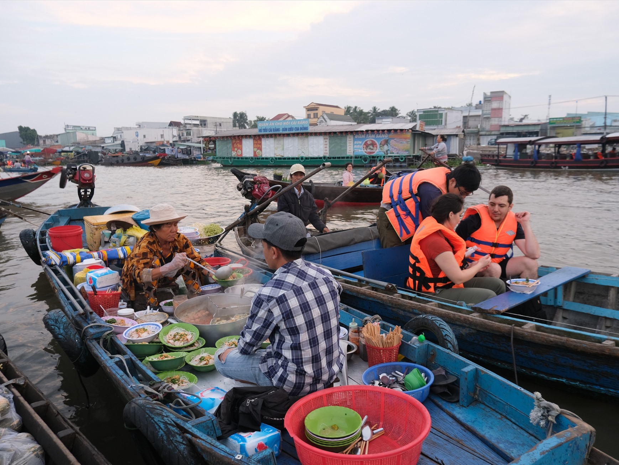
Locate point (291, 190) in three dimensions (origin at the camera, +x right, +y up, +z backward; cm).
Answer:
(-30, 68, -673)

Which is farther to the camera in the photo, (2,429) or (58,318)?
(58,318)

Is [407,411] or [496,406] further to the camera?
[496,406]

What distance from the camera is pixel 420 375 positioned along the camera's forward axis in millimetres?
2881

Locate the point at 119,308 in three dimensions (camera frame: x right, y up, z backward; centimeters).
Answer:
(-198, -79, -435)

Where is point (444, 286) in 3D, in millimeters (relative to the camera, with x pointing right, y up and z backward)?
(1462, -586, -4462)

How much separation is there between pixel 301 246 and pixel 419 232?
6.45ft

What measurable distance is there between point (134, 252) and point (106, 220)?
7.79 feet

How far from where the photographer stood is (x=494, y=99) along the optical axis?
51.6 m

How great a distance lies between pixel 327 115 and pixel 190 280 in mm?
53695

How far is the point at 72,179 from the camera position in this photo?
919 cm

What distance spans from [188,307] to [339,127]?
111ft

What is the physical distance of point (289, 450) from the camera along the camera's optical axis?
8.12ft

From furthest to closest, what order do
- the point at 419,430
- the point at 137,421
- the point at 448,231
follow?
the point at 448,231, the point at 137,421, the point at 419,430

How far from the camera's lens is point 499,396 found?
2.69 m

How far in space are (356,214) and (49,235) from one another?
10.3 m

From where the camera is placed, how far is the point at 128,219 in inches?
238

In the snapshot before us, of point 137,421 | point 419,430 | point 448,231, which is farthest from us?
point 448,231

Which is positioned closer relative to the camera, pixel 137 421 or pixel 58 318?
pixel 137 421

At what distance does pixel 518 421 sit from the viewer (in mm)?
2570

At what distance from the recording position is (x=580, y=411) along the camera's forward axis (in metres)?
4.01

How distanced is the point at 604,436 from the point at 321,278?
335 centimetres

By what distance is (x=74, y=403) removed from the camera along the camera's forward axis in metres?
4.43
